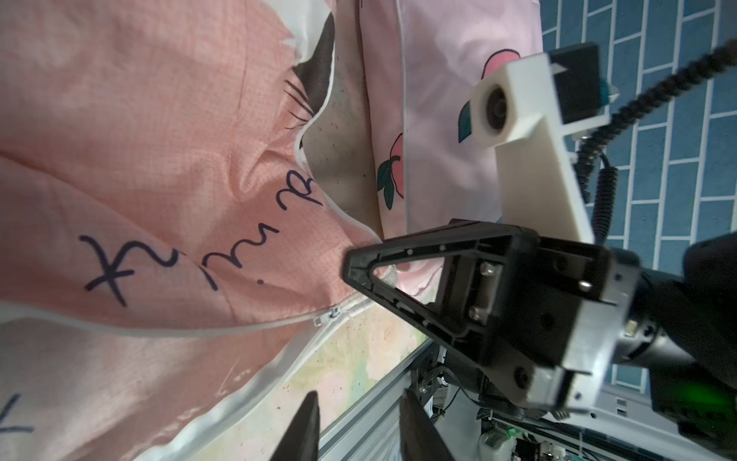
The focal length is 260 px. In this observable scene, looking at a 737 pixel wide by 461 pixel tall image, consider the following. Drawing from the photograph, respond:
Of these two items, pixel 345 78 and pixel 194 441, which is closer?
pixel 194 441

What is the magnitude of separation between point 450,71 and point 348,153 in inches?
3.85

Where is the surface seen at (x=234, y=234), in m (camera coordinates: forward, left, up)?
(0.131, 0.066, 0.001)

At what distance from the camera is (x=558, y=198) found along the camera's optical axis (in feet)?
0.383

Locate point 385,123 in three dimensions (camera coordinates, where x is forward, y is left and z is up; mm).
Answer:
(220, -18, 90)

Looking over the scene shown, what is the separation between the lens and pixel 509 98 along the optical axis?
11.3 centimetres

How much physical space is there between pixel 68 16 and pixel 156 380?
0.397ft

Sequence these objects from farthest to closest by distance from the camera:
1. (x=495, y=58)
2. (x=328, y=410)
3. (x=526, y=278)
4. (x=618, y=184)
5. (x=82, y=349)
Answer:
(x=618, y=184) > (x=328, y=410) > (x=495, y=58) > (x=526, y=278) > (x=82, y=349)

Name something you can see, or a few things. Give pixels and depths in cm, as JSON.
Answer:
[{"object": "slider", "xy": [332, 313], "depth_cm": 13.1}]

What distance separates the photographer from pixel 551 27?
53.0 cm

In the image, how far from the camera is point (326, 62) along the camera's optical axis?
0.137 m

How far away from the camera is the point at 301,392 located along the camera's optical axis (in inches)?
8.09

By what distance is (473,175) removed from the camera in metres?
0.208

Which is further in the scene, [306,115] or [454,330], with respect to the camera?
[306,115]

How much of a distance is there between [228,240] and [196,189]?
0.026 meters

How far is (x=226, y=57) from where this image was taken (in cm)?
10.0

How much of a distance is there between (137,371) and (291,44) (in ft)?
0.481

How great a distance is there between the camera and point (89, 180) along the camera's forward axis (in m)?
0.099
